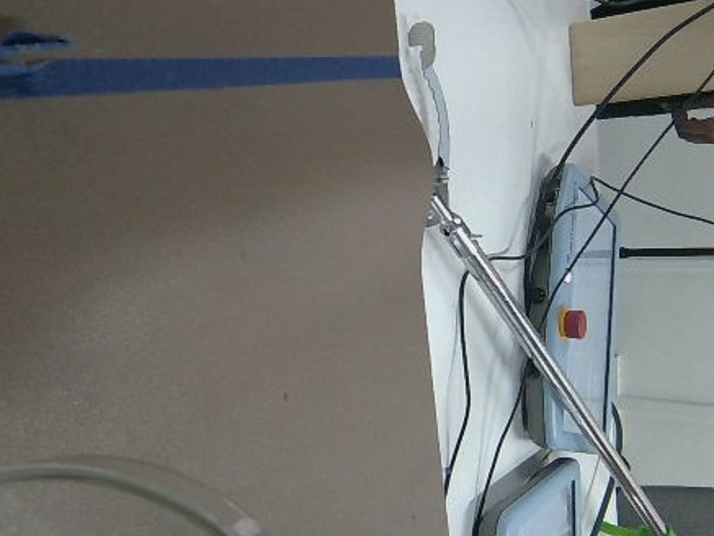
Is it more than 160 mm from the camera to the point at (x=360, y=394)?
Yes.
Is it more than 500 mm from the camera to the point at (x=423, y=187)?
No.
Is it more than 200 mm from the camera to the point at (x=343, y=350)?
Yes.
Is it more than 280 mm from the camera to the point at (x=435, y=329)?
Yes.
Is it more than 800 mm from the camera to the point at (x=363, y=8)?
No.
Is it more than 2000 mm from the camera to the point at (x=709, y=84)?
No.
